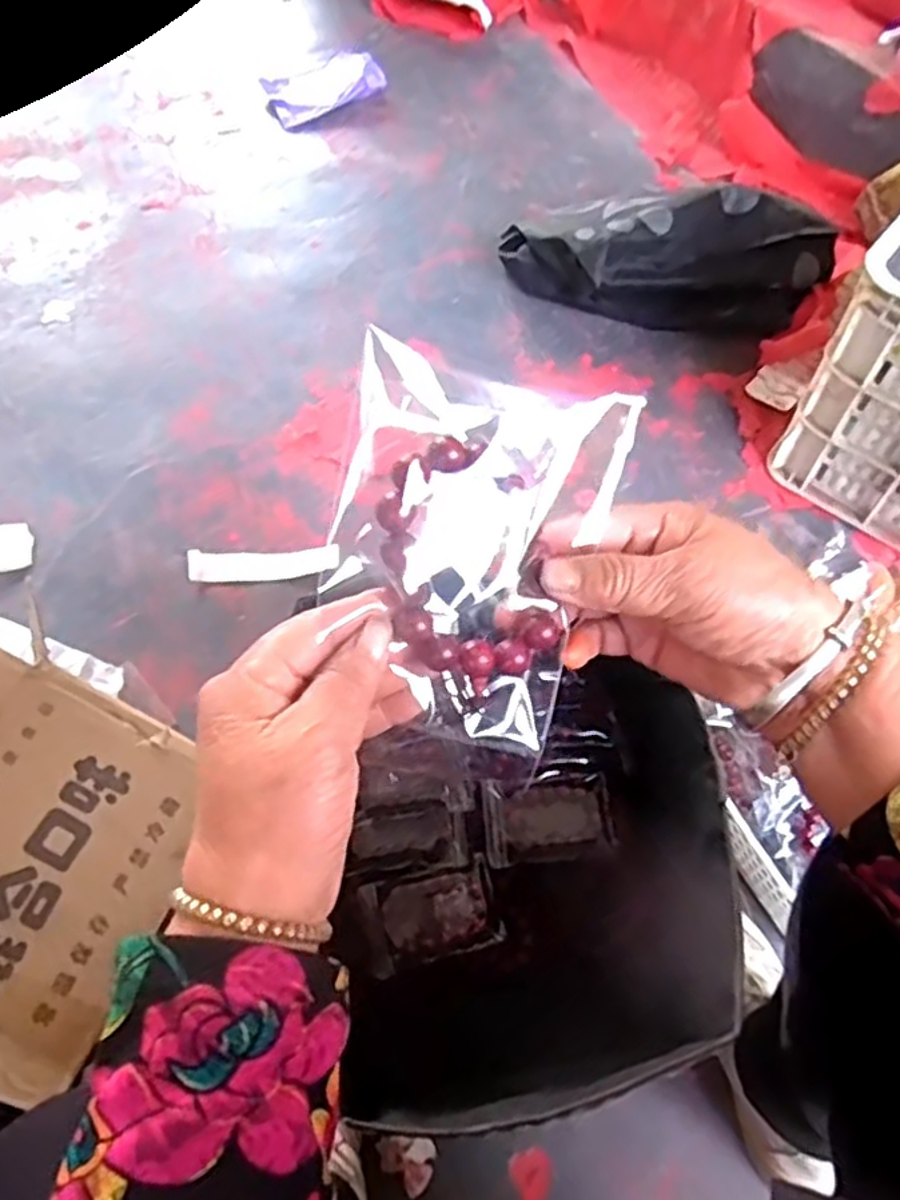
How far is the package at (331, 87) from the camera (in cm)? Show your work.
Edges: (267, 110), (382, 70)
Actual span ≈ 21.7 cm
Span in the image = √((382 − 267)² + (110 − 70)²) = 122 px
Focal length ≈ 820 px
Distance from the camera = focal length × actual span / span in the image = 820 × 21.7 / 122 = 145.9 cm
